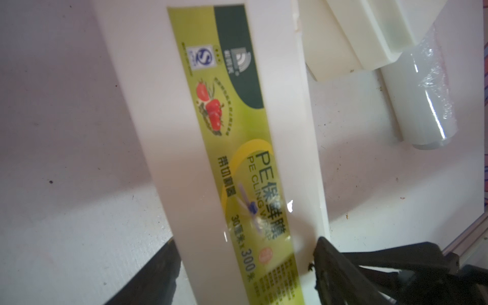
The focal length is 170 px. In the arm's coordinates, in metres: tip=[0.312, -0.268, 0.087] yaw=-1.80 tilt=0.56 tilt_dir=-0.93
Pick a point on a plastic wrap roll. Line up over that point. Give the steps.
Plastic wrap roll: at (415, 78)
Spot straight below the gripper: (244, 246)
Error right in the picture ≈ 0.234 m
Error up in the picture ≈ 0.123 m
Picture right, in the arm's axes = (cos(yaw), sin(yaw)) = (cos(-1.80), sin(-1.80)) = (-0.227, -0.974)
Picture up, in the arm's axes = (-sin(yaw), cos(yaw)) = (0.974, -0.227)
Move = error right × picture right + error up × picture up = 0.234 × (-0.227, -0.974) + 0.123 × (0.974, -0.227) = (0.067, -0.256) m
Goal = tip + move = (0.312, -0.268) + (0.067, -0.256) = (0.379, -0.524) m
Length of the move = √(0.067² + (-0.256)²) = 0.265 m
Lined up to begin with (within 0.02 m)? 0.265 ≥ 0.02, so no
